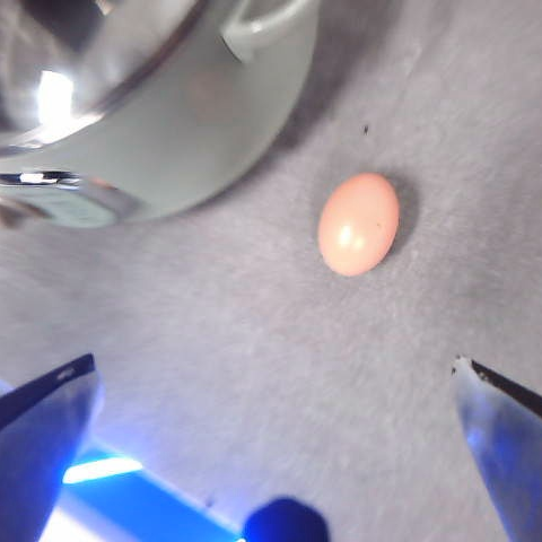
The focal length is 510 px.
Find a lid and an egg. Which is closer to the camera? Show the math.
Lid: at (11, 76), depth ≈ 34.8 cm
Egg: at (360, 215), depth ≈ 27.4 cm
Depths: 27.4 < 34.8
Closer: egg
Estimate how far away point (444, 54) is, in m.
0.311
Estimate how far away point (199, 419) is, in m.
0.322
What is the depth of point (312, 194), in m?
0.323
